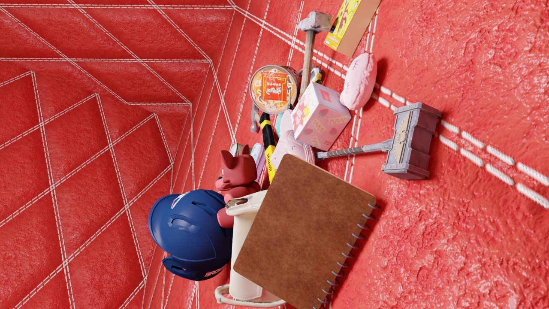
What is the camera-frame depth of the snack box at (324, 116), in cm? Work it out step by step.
Edges: (336, 91), (305, 143)
Real span across the view ≈ 12.4 cm
Span in the image = sqrt((336 - 305)^2 + (143 - 91)^2) = 61 px
Focal length ≈ 390 px
Distance = focal length * real span / span in the image = 390 * 12.4 / 61 = 79.3 cm
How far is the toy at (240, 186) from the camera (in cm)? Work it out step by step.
Edges: (226, 150), (231, 227)
Real span across the view ≈ 20.2 cm
Span in the image = sqrt((231 - 226)^2 + (227 - 150)^2) = 77 px
Distance = focal length * real span / span in the image = 390 * 20.2 / 77 = 102.3 cm
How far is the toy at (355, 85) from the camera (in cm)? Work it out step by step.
Edges: (368, 52), (350, 110)
Real span across the view ≈ 11.3 cm
Span in the image = sqrt((368 - 350)^2 + (110 - 52)^2) = 61 px
Distance = focal length * real span / span in the image = 390 * 11.3 / 61 = 72.2 cm
